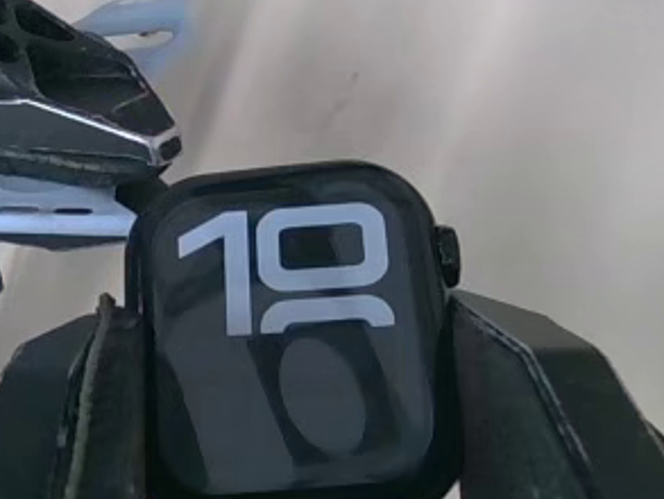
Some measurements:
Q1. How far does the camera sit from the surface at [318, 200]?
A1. roughly 0.099 m

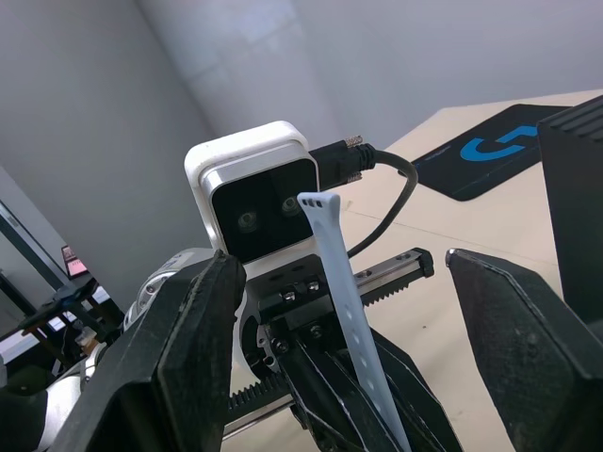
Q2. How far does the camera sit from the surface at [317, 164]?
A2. roughly 0.147 m

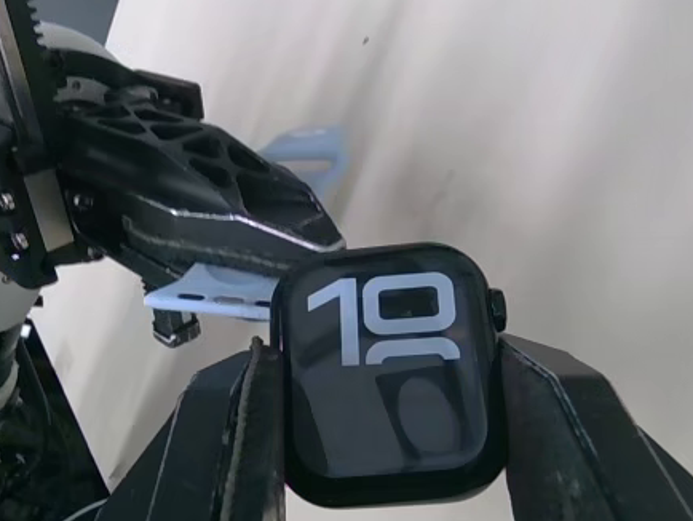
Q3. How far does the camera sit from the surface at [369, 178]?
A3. roughly 0.243 m

